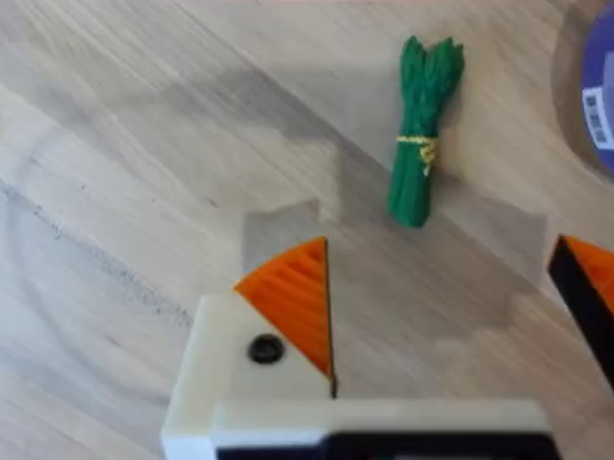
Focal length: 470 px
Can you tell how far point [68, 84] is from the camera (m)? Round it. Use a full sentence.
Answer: Point [68, 84] has a depth from the camera of 0.27 m.
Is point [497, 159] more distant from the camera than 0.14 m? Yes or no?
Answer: yes
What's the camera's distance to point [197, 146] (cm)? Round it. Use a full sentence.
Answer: The estimated depth of point [197, 146] from the camera is 28 cm.
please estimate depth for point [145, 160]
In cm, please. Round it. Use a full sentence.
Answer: In this image, the depth of point [145, 160] is roughly 28 cm.
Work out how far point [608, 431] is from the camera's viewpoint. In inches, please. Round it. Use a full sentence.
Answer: The camera is separated from point [608, 431] by 12 in.
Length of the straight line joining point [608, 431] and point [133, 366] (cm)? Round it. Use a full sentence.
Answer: As the crow flies, point [608, 431] to point [133, 366] is 31 cm.
